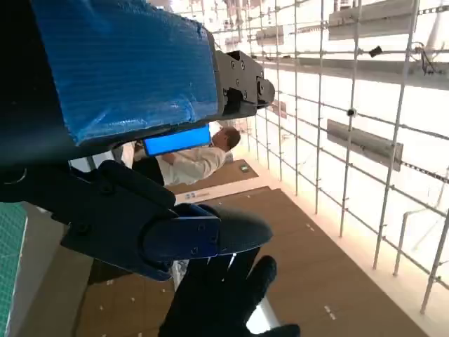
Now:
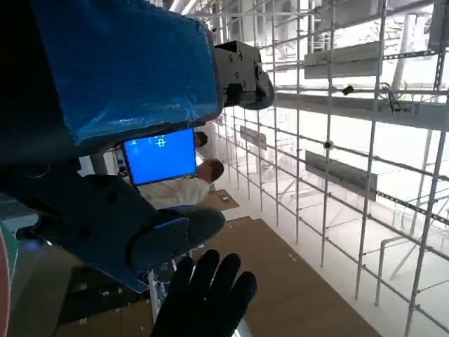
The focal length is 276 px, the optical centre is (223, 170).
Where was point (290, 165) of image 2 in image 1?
[310, 134]
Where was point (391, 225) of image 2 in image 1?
[416, 197]
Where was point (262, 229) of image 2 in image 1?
[280, 199]
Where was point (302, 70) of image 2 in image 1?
[325, 31]
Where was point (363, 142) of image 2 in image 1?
[390, 109]
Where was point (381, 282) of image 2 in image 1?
[401, 253]
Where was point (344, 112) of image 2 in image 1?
[370, 77]
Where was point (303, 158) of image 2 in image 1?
[324, 127]
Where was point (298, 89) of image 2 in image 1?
[321, 53]
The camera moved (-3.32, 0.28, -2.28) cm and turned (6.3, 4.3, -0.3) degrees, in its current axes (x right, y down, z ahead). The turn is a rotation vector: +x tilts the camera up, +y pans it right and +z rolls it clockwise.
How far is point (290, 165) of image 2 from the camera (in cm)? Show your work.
Same point in image 1: (310, 134)
Lens distortion: small
Corrected for the turn = (310, 134) rotated by (-6.3, -4.3, 0.3) degrees = (287, 165)
Shift in x = 287 - 290 = -3 px, too small to triangulate
Depth ≈ 385.4 cm
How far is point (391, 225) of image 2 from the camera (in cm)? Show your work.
Same point in image 1: (416, 197)
Lens distortion: small
Corrected for the turn = (416, 197) rotated by (-6.3, -4.3, 0.3) degrees = (389, 227)
Shift in x = 389 - 391 = -2 px, too small to triangulate
Depth ≈ 256.3 cm
